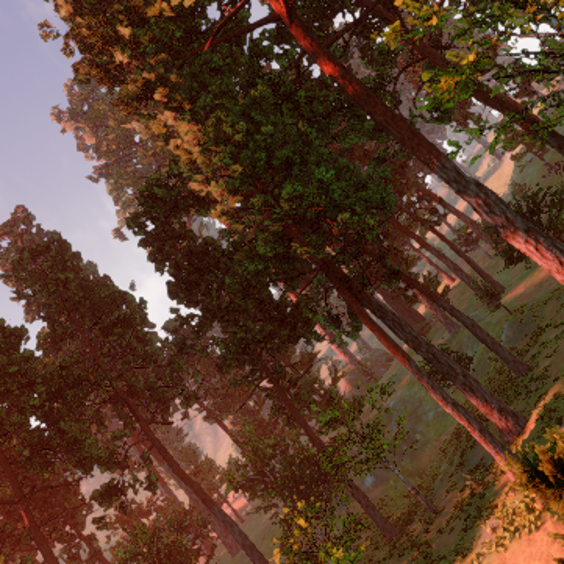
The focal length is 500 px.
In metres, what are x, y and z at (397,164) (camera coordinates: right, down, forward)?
(10.15, -10.48, 45.40)

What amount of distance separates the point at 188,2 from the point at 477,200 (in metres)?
15.7

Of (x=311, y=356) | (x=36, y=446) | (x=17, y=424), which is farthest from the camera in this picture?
(x=311, y=356)

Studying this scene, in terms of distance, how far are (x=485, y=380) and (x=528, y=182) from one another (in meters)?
39.7

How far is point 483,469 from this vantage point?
24227 millimetres

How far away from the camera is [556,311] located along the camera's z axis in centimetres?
3188

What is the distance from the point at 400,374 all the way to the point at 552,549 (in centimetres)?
3502

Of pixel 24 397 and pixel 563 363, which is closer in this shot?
pixel 563 363

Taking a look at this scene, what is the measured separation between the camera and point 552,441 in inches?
322

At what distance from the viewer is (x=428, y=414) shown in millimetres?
41068

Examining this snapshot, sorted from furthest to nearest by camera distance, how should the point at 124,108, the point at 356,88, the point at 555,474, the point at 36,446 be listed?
the point at 36,446
the point at 124,108
the point at 356,88
the point at 555,474

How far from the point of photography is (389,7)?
98.7 feet

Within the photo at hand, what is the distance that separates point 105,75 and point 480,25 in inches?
693

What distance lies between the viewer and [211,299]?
30.3 meters

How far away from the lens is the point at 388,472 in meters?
39.6

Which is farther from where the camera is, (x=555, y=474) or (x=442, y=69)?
(x=442, y=69)

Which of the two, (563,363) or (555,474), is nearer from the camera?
(555,474)

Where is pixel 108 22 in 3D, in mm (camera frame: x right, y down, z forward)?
(-9446, -14034, 26335)

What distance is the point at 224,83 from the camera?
2293cm

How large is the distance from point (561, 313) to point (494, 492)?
13.9 m

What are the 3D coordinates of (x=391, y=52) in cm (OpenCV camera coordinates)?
(560, -1197, 2641)

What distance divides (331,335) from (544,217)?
28.8 meters

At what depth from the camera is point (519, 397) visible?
2622cm
